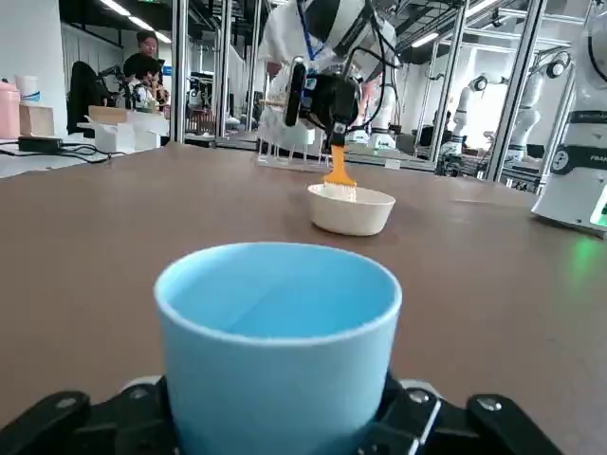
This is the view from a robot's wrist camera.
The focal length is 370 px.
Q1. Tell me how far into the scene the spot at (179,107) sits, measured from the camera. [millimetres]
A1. Maybe 1328 mm.

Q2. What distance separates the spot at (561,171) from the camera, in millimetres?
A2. Approximately 684 mm.

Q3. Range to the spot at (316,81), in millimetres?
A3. The depth is 562 mm.

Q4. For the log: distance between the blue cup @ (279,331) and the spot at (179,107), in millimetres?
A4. I get 1361 mm.

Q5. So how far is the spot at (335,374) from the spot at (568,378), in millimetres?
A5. The distance is about 224 mm.

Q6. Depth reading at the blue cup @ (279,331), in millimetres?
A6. The depth is 139 mm.

